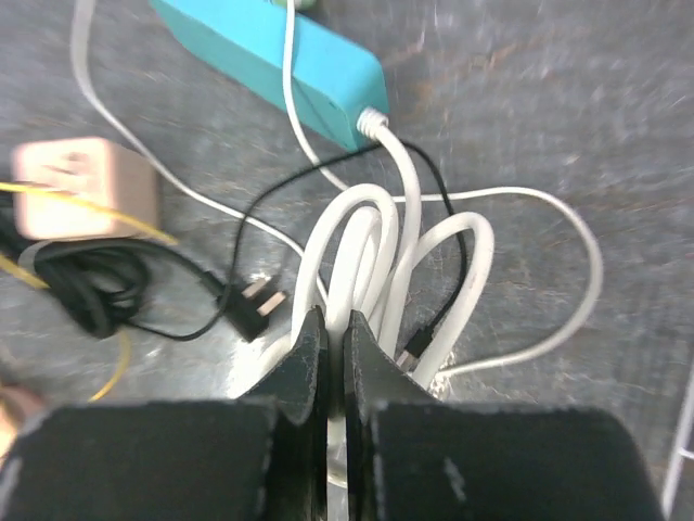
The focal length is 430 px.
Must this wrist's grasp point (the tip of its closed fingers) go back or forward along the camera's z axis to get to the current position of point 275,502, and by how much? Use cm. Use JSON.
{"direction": "back", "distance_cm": 11.1}

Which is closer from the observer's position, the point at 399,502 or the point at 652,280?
the point at 399,502

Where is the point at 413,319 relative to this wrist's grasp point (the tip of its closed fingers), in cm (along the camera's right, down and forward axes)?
(4.7, 1.7, 12.9)

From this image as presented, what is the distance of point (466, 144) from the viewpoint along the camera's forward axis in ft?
0.90

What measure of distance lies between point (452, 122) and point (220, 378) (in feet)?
0.76

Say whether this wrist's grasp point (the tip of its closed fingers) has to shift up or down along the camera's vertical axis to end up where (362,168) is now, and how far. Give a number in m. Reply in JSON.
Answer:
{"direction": "up", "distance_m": 0.082}

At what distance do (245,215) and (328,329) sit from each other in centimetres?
18.3

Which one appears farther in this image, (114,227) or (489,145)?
(489,145)

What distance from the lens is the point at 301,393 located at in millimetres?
80

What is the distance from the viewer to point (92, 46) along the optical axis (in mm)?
302

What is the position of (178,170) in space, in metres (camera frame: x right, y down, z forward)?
(-0.117, -0.063, 0.295)

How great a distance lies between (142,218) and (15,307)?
13.6cm

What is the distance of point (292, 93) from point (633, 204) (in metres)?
0.22

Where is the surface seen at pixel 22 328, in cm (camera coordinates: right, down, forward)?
(-23.9, 5.0, 31.0)

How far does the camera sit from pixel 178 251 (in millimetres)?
295

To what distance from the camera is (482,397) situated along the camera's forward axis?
0.896 feet

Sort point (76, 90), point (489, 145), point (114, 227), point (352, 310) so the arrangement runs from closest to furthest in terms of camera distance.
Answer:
point (352, 310) < point (114, 227) < point (489, 145) < point (76, 90)

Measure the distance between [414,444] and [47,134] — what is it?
370mm

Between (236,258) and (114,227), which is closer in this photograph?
(114,227)

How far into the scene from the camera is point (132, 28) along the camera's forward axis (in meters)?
0.30

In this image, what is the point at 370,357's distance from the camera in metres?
0.10

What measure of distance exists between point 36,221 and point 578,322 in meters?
0.33

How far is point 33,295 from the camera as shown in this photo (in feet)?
1.01

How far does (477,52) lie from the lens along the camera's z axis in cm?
27.2

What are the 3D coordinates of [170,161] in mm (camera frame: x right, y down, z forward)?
(-122, -70, 296)

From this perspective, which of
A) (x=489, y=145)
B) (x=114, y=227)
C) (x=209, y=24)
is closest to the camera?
(x=209, y=24)

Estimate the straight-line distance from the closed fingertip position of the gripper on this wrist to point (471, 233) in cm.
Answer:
15.3
